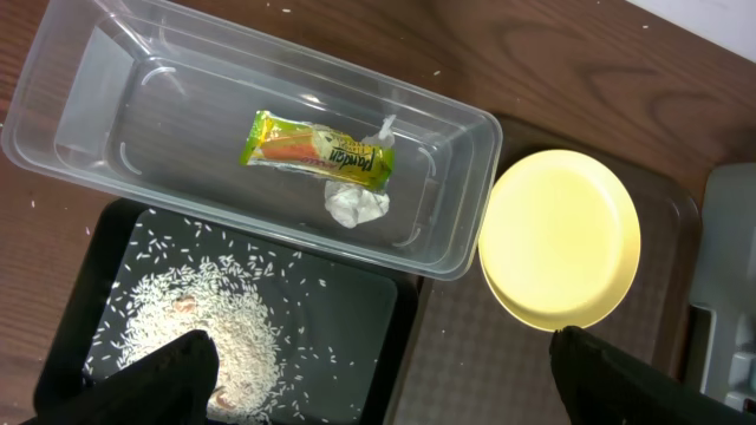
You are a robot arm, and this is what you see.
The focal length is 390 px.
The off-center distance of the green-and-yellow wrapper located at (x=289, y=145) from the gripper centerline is 7.9 cm left.
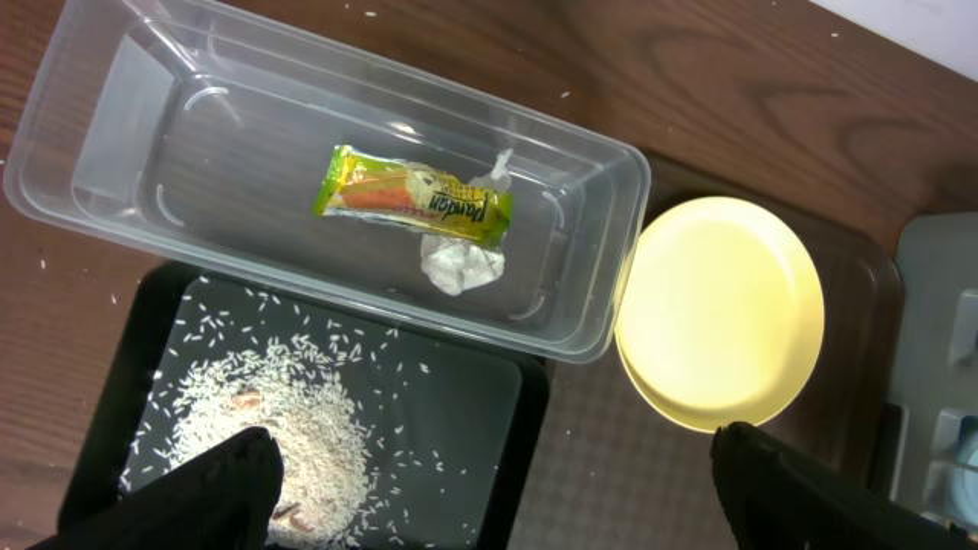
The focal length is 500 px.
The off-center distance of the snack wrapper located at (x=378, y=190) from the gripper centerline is 7.8 cm left.
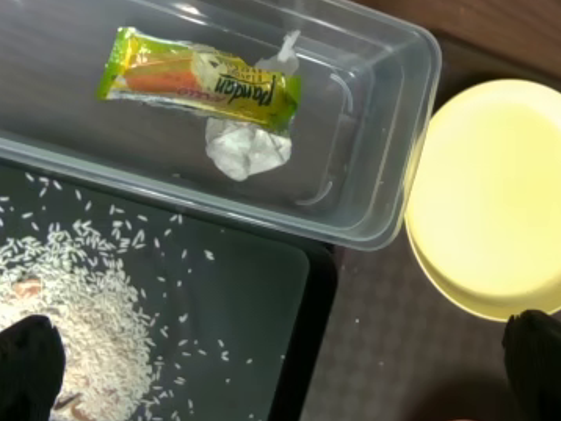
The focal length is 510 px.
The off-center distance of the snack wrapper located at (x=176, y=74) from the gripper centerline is 6.8 cm left.
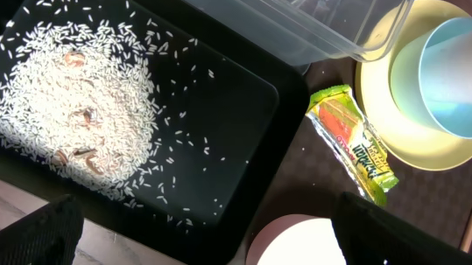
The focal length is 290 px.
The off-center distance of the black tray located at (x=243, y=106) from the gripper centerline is 3.9 cm right.
